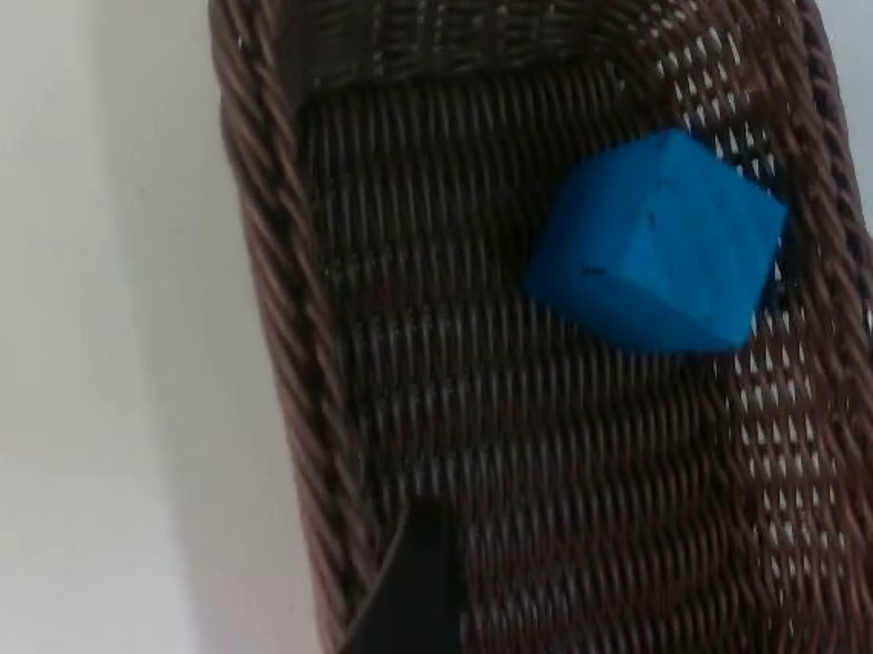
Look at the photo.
Q: Can you estimate how wide the small blue block actually is in m? Roughly is fine. Use a full sentence.
A: To grasp the small blue block, the gripper must open about 0.07 meters.
Q: How far is the small blue block at column 656, row 248 located from the wicker weave at column 421, row 71 in m? Roughly is fine. Use a full sentence.
A: A string stretched from the small blue block at column 656, row 248 to the wicker weave at column 421, row 71 would measure 0.10 meters.
Q: nearer the camera? the wicker weave or the small blue block
Use a full sentence.
A: Of the small blue block and the wicker weave, the one nearer the lens is the small blue block.
